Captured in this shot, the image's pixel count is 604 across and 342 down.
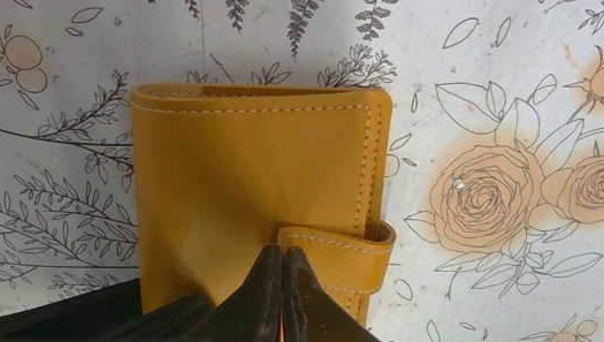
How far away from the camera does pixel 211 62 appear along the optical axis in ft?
0.487

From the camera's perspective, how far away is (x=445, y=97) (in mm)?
160

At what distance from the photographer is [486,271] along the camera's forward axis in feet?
0.605

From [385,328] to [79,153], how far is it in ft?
0.413

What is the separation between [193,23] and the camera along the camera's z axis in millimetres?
144

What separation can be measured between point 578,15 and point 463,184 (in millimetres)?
62

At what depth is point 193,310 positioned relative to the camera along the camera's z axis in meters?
0.150

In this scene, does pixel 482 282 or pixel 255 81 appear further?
pixel 482 282

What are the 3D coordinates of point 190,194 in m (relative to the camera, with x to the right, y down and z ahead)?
(-0.032, 0.007, 0.143)

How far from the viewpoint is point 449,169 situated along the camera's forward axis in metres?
0.169

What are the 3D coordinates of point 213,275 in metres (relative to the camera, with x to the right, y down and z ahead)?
(-0.028, 0.033, 0.154)

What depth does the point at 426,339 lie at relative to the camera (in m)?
0.191

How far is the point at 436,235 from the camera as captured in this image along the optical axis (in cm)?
17.7

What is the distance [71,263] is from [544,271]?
171mm

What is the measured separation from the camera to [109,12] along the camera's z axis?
14.1cm

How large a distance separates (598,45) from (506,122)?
35 millimetres

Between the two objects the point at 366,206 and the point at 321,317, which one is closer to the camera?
the point at 321,317

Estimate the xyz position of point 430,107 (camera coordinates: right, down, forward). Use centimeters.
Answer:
(4.1, -2.0, 16.1)

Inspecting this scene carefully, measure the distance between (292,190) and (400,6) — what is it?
6.3 centimetres

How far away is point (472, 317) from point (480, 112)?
8.1 centimetres

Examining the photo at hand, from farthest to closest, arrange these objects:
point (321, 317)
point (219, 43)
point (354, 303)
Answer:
point (354, 303), point (219, 43), point (321, 317)

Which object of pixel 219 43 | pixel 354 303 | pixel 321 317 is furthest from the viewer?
pixel 354 303

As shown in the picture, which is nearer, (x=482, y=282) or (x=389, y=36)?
(x=389, y=36)
